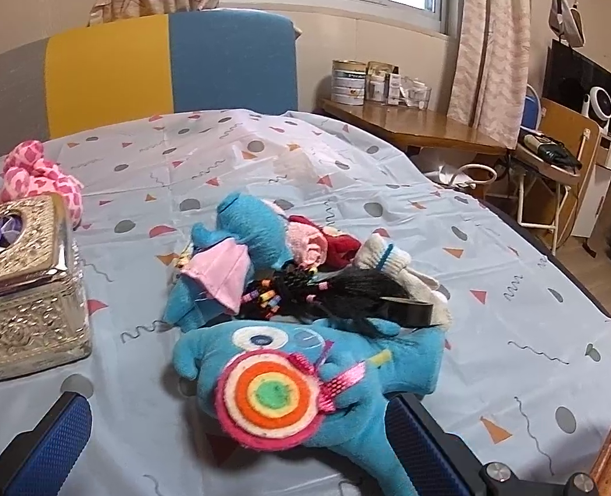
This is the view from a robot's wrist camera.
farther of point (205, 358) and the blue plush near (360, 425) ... Point (205, 358).
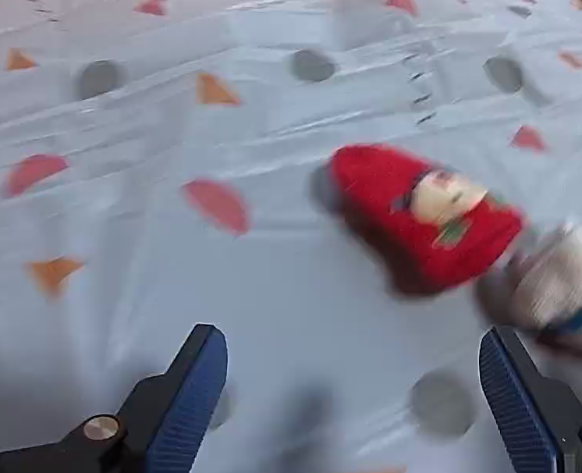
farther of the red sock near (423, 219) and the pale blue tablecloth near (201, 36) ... The pale blue tablecloth.
